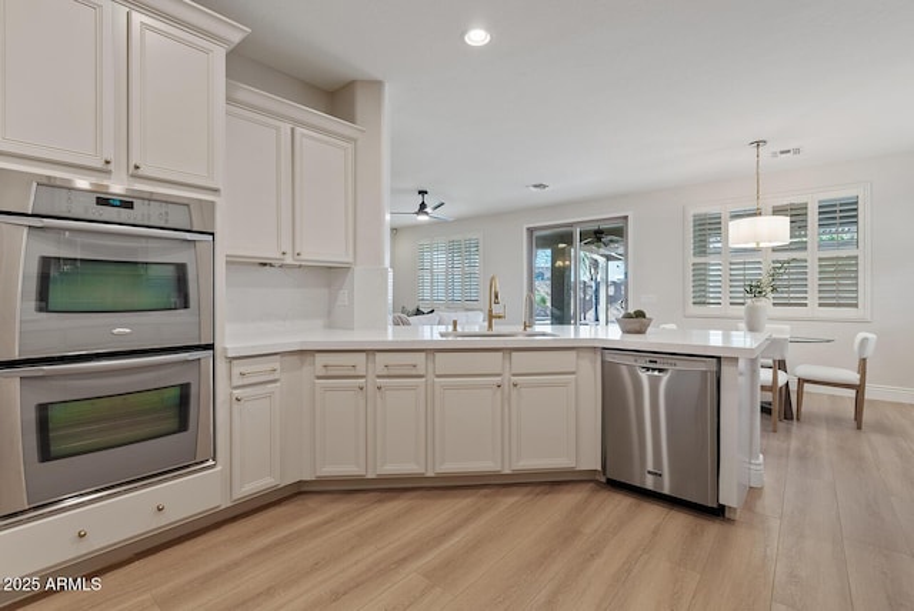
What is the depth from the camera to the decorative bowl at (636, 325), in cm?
285.5
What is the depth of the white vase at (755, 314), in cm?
341.0
